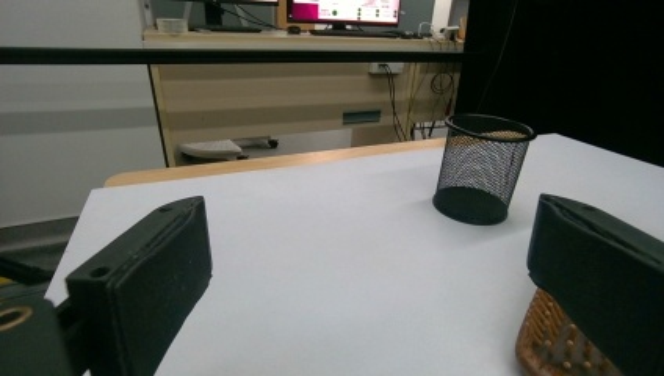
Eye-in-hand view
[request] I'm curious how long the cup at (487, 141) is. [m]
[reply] A ruler laid along the cup at (487, 141) would read about 0.123 m.
